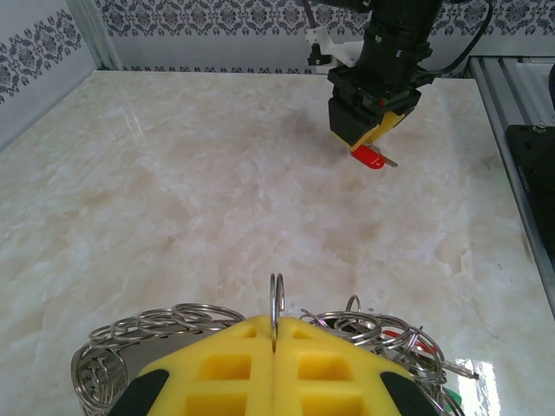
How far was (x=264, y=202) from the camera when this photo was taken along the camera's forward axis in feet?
1.30

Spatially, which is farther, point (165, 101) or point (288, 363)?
point (165, 101)

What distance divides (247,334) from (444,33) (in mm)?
656

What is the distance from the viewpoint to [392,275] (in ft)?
1.04

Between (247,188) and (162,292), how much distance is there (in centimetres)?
15.7

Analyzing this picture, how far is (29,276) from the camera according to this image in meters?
0.36

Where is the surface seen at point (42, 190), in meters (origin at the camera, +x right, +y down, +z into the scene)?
(-0.305, -0.027, 0.449)

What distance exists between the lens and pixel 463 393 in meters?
0.25

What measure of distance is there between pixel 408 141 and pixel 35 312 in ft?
1.53

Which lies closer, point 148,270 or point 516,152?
point 148,270

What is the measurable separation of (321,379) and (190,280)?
0.28 meters

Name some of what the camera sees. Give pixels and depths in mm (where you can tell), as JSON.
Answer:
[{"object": "thin split ring", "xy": [276, 299]}, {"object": "red key", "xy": [368, 156], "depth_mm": 424}, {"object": "table", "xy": [174, 173], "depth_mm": 447}, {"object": "keyring", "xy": [166, 320]}]

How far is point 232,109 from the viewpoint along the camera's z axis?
54.1 cm

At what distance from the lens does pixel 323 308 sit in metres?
0.30

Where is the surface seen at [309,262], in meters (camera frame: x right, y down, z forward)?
(0.037, 0.050, 0.336)

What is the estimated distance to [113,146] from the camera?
502 mm

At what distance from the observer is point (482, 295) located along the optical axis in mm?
296

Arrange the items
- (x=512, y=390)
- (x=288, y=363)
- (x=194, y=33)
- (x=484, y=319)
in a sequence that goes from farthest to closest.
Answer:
(x=194, y=33) → (x=484, y=319) → (x=512, y=390) → (x=288, y=363)
